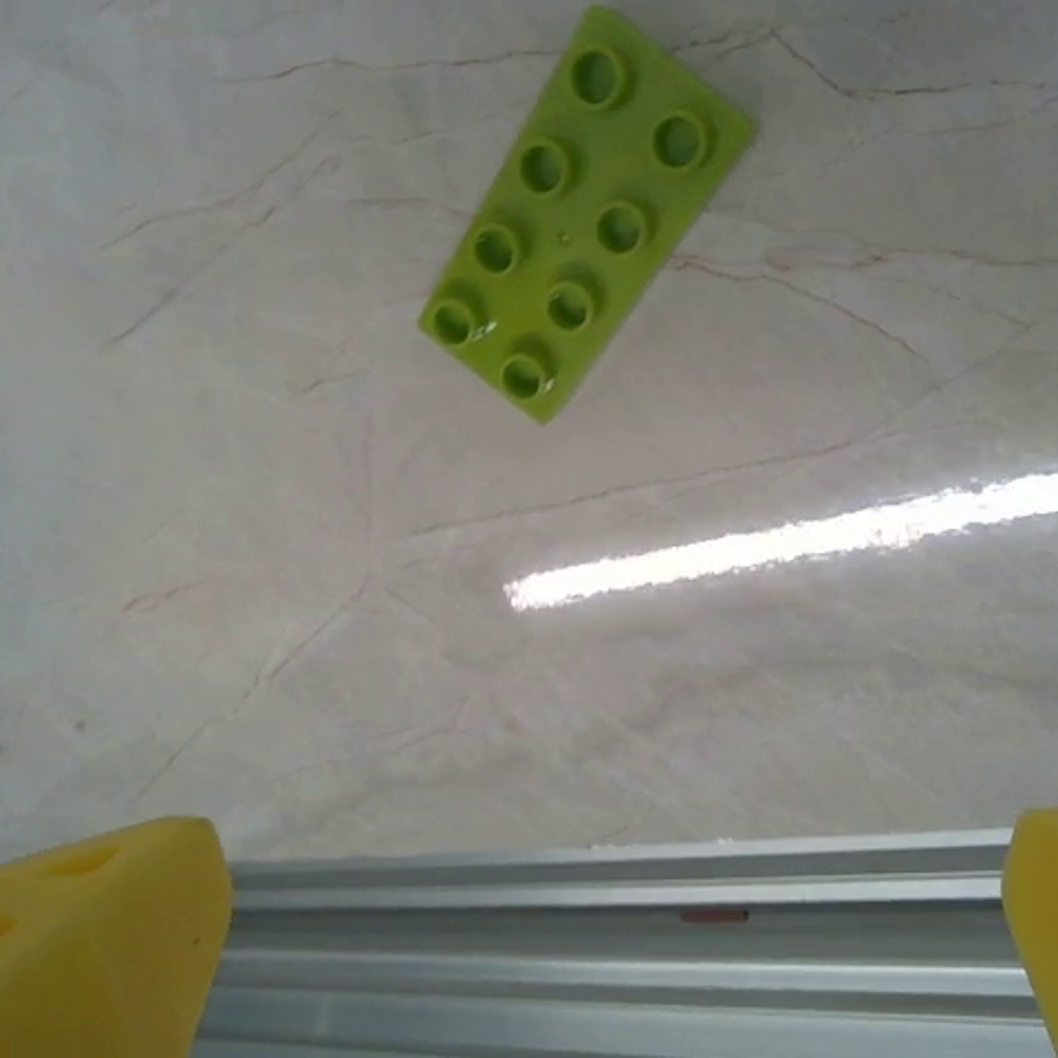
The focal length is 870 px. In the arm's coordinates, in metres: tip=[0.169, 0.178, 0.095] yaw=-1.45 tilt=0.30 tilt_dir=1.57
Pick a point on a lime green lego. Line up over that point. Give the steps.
Lime green lego: at (624, 148)
Going straight down, the gripper lands at: (743, 528)
Error right in the picture ≈ -0.021 m
Error up in the picture ≈ 0.070 m
Picture right, in the arm's axes = (cos(yaw), sin(yaw)) = (cos(-1.45), sin(-1.45)) = (0.121, -0.993)
Picture up, in the arm's axes = (-sin(yaw), cos(yaw)) = (0.993, 0.121)
Move = error right · picture right + error up · picture up = -0.021 · (0.121, -0.993) + 0.070 · (0.993, 0.121) = (0.067, 0.029) m
Goal = tip + move = (0.169, 0.178) + (0.067, 0.029) = (0.236, 0.207) m
Length of the move = √(0.067² + 0.029²) = 0.073 m
Lined up before moving (within 0.02 m)? 0.073 ≥ 0.02, so no
